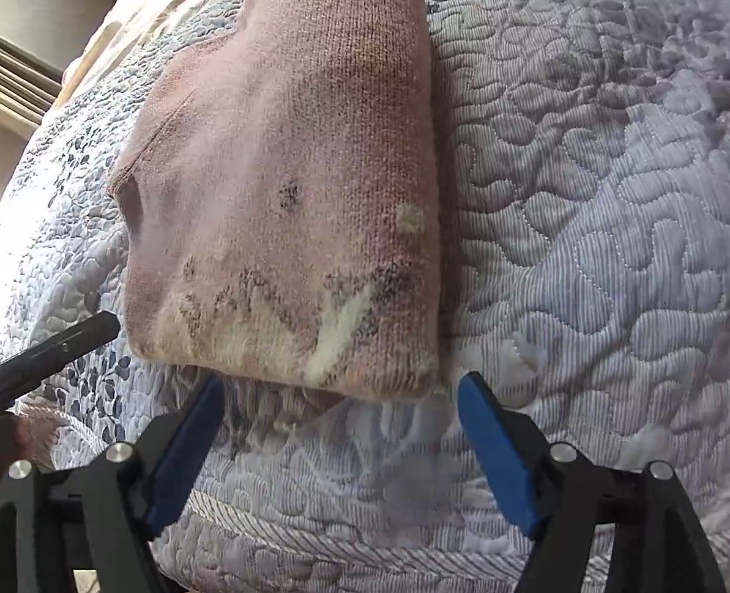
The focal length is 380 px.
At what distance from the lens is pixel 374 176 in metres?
0.131

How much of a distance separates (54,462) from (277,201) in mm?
450

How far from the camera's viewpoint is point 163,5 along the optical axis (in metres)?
0.544

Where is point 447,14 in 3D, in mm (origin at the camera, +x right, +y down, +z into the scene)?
(65, -205, 213)

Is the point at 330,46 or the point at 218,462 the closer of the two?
the point at 330,46

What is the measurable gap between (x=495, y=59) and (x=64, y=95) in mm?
1055

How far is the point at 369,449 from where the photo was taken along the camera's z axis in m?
0.162

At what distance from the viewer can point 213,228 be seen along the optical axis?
0.612ft

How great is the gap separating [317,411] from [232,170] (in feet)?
0.435

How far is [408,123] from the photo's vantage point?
135 mm

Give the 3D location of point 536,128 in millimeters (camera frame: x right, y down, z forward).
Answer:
(90, -85, 165)

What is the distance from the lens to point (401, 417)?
6.24 inches

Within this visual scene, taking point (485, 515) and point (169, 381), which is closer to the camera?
point (485, 515)

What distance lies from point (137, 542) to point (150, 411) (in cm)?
22.9

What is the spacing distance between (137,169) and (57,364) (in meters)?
0.142

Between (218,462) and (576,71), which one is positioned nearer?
(576,71)

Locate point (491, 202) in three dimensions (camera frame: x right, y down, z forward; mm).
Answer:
(62, -45, 172)

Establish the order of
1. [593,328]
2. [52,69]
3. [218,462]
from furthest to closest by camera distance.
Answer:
1. [52,69]
2. [218,462]
3. [593,328]

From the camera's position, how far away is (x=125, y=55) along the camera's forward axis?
21.91 inches

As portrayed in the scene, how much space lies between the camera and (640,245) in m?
0.126

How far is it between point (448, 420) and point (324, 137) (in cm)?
12.7

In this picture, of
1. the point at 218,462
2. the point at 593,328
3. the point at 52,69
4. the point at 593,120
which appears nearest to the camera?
the point at 593,328

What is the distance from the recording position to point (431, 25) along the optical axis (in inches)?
8.58
